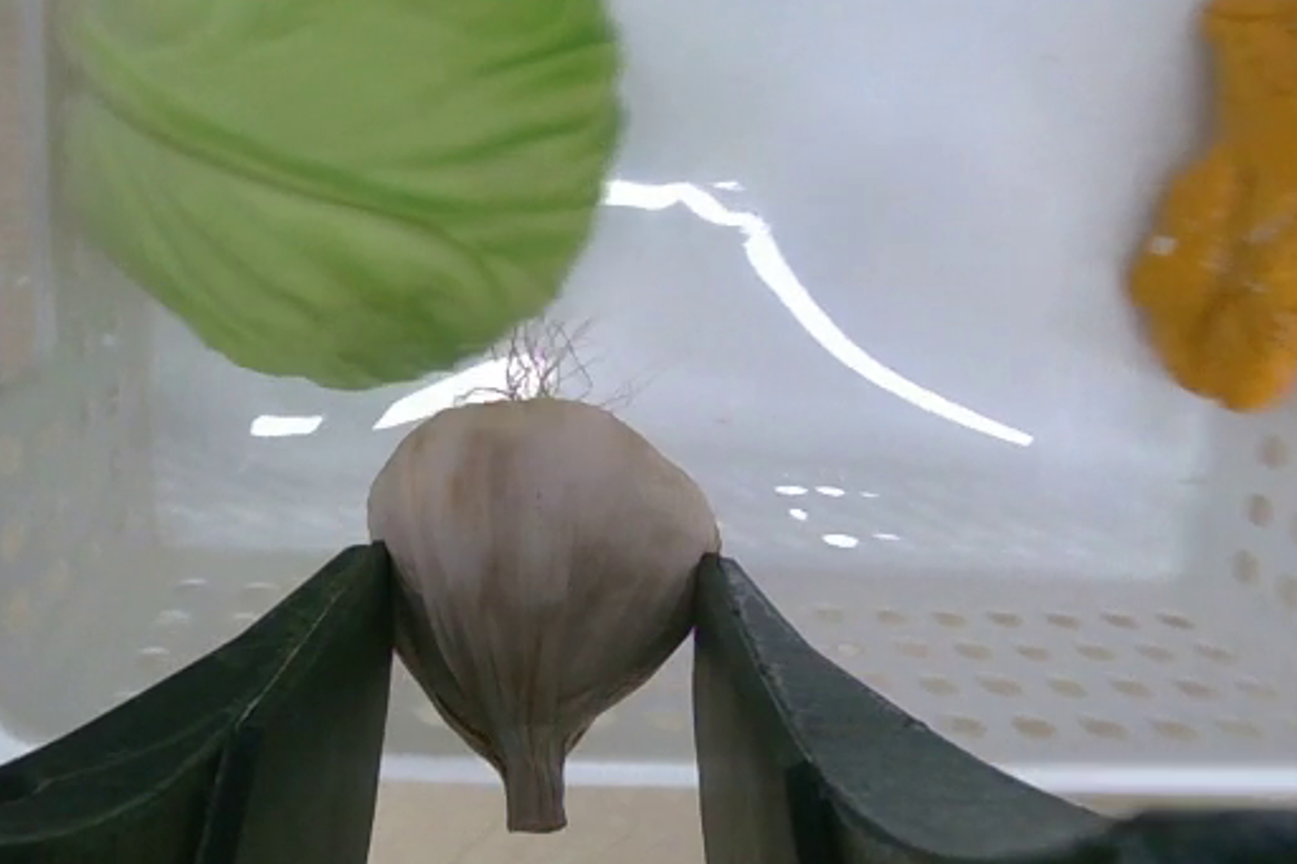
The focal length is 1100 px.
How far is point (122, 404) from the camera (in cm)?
24.1
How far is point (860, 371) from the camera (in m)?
0.273
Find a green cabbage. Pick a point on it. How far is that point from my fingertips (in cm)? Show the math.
Where the fingertips would meet: at (544, 574), depth ≈ 14.8 cm
Green cabbage: at (343, 120), depth ≈ 16.9 cm
Forward = object depth - fingertip depth = 16.9 - 14.8 = 2.1 cm
Right of the fingertips ≈ -3.2 cm
Down from the fingertips ≈ -6.6 cm
Total distance = √(forward² + right² + down²) = √(2.1² + (-3.2)² + (-6.6)²) = 7.6 cm
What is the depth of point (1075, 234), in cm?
26.9
